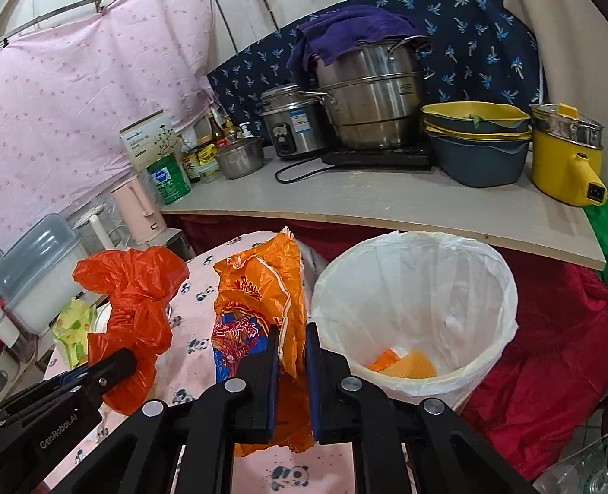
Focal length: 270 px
lens-to-crumpled orange snack wrapper distance:
5 inches
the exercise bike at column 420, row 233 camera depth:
exercise bike not found
distance camera to the spot at column 401, row 277:
17 inches
distance camera to the spot at column 267, row 412:
3 inches
counter (x, y):
column 377, row 201
the white-lined trash bin at column 416, row 305 depth (from camera):
17 inches
